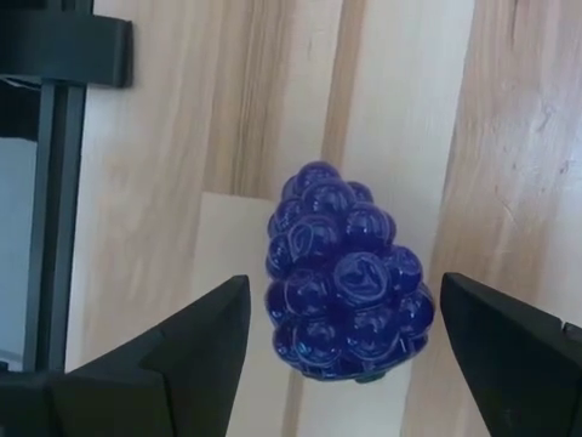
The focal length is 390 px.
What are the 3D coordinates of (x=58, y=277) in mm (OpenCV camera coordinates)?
(-98, 25, 170)

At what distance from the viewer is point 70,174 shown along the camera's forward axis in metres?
0.165

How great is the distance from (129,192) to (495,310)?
13.7cm

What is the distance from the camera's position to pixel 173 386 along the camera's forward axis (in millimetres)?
61

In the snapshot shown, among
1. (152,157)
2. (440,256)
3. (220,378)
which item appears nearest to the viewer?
(220,378)

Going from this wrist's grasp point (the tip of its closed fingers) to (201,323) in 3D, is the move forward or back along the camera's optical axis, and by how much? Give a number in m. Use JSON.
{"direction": "back", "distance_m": 0.032}

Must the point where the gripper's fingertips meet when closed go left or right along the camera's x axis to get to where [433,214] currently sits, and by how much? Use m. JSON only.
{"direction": "right", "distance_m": 0.034}

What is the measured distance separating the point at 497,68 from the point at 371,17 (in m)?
0.046

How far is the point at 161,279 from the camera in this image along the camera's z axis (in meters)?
0.159

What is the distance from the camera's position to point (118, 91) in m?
0.158

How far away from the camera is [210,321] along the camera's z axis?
3.04 inches

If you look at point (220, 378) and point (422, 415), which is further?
point (422, 415)

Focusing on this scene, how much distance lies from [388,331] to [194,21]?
0.425 feet

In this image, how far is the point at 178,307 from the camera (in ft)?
0.519

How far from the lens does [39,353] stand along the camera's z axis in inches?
6.87

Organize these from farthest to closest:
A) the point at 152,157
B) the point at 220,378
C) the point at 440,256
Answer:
1. the point at 152,157
2. the point at 440,256
3. the point at 220,378

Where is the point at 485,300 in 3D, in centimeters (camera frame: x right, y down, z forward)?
(4.2, 1.8, 8.3)

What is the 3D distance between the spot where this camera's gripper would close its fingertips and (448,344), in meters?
0.055

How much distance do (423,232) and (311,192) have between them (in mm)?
50

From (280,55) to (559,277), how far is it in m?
0.123

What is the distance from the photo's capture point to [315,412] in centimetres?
14.9

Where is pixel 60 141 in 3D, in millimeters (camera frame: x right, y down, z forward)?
(-94, -32, 165)

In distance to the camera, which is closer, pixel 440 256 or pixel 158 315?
pixel 440 256

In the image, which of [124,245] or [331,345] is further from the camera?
[124,245]

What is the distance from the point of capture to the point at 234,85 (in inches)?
5.79

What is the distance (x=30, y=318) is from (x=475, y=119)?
195 mm

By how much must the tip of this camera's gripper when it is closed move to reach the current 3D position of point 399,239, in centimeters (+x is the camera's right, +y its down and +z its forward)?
(2.3, -1.2, 2.9)
